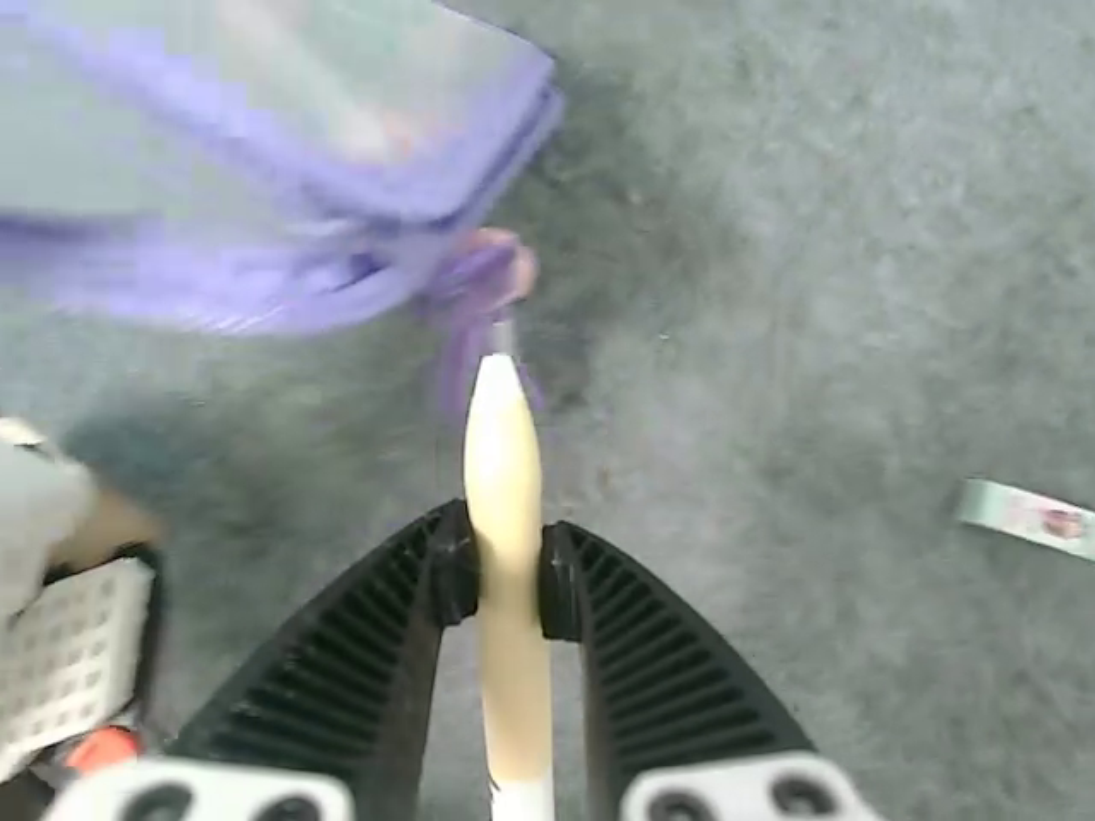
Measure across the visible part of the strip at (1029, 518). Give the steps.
True span ≈ 1.8 cm
Edges: (1023, 539), (1037, 493)
Apparent span = √((1037 - 1023)² + (539 - 493)²) = 48 px
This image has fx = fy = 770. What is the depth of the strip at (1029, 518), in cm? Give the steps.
Depth = focal length × true span / apparent span = 770 × 1.8 / 48 = 28.9 cm
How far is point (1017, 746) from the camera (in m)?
0.288
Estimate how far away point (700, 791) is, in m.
0.074
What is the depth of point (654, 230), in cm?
28.9
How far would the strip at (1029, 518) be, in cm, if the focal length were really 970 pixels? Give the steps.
Depth = focal length × true span / apparent span = 970 × 1.8 / 48 = 36.4 cm
